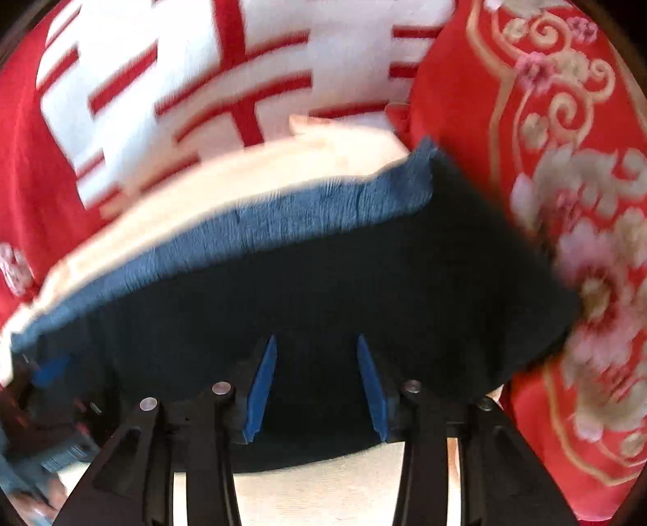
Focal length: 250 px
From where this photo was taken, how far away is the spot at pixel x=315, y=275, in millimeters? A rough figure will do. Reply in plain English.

About 135 mm.

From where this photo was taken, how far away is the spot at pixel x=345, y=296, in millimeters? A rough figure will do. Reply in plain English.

About 129 mm.

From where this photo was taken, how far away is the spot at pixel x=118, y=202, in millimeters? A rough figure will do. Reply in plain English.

About 186 mm.

